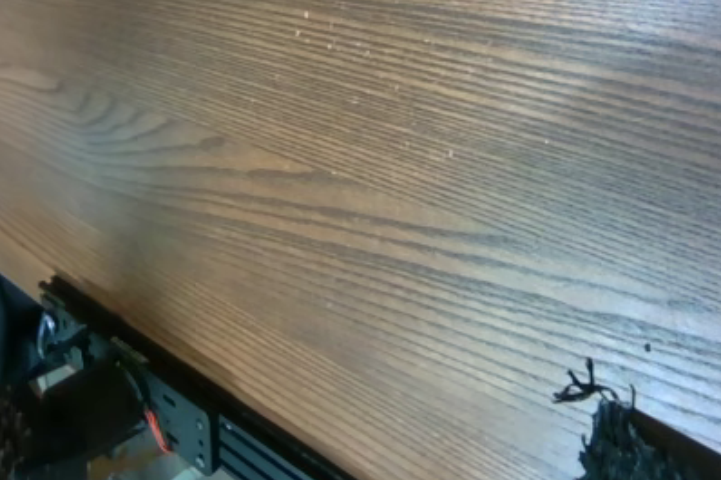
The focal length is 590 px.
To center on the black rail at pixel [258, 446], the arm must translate left.
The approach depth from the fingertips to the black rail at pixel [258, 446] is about 235 mm.
